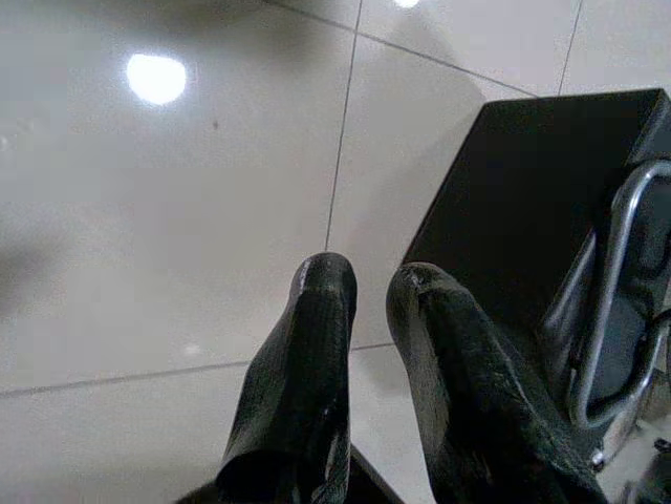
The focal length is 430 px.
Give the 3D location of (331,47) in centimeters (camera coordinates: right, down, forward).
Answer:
(-0.6, -28.3, 60.3)

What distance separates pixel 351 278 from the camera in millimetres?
87

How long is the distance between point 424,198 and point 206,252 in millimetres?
372

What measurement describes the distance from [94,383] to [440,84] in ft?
2.228

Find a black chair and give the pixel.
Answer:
[523,209]

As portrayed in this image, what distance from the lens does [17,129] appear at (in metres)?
0.446

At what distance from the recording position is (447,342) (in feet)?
0.224

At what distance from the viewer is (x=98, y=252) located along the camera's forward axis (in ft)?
1.688

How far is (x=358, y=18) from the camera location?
0.613m

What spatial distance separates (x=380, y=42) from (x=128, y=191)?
41.6 centimetres

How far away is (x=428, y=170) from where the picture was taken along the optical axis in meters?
0.719

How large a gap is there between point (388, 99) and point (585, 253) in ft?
1.184

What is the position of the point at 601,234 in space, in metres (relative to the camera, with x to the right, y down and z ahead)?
(0.299, -0.014, 0.476)

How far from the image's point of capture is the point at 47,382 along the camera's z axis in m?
0.535

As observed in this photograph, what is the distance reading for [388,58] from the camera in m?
0.647

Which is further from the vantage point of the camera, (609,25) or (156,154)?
(609,25)

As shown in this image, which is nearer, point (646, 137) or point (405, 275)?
point (405, 275)

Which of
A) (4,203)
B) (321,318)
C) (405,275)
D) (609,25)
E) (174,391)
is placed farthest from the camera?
(609,25)
